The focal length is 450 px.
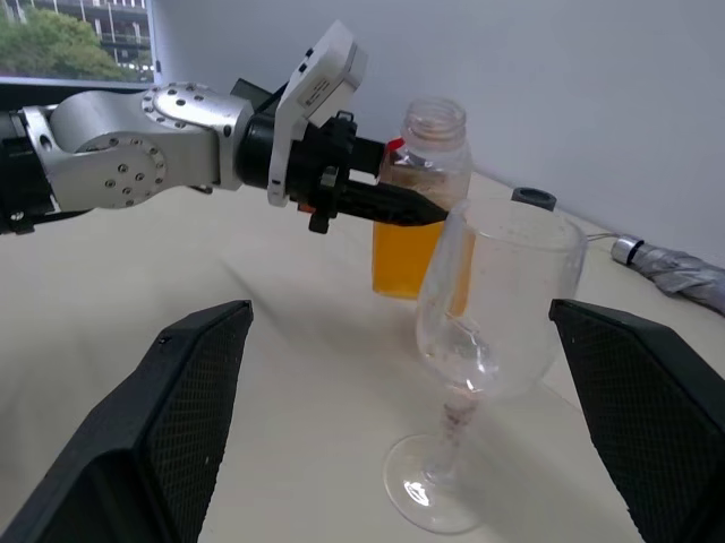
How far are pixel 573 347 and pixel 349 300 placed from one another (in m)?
0.340

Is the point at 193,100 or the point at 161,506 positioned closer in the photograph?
the point at 161,506

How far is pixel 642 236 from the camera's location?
628 millimetres

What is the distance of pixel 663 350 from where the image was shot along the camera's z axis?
72mm

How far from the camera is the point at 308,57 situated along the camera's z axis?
0.253 metres

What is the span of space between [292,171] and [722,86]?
551 mm

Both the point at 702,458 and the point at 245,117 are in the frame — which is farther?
the point at 245,117

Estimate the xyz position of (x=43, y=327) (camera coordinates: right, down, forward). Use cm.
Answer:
(-24.6, 4.2, 35.2)

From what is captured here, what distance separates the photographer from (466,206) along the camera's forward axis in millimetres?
212

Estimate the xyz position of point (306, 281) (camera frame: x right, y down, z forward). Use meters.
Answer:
(-0.049, 0.007, 0.451)

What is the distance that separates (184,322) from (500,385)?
0.545 ft

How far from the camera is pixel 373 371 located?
35.3cm

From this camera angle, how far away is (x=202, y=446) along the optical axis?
0.074 metres

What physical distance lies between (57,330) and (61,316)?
2.0 cm

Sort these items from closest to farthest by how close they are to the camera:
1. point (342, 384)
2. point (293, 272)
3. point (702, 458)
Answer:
point (702, 458), point (342, 384), point (293, 272)

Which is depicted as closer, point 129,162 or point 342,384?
point 129,162

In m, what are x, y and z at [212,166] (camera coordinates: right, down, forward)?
(-0.093, -0.070, 0.291)

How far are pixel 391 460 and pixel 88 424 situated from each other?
25.3 cm

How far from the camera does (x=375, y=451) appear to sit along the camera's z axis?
0.290 meters

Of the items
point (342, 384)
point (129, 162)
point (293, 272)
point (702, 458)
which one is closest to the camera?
point (702, 458)

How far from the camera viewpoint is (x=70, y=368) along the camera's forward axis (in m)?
0.320

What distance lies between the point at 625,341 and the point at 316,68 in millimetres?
211

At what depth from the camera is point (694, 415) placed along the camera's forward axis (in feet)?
0.203
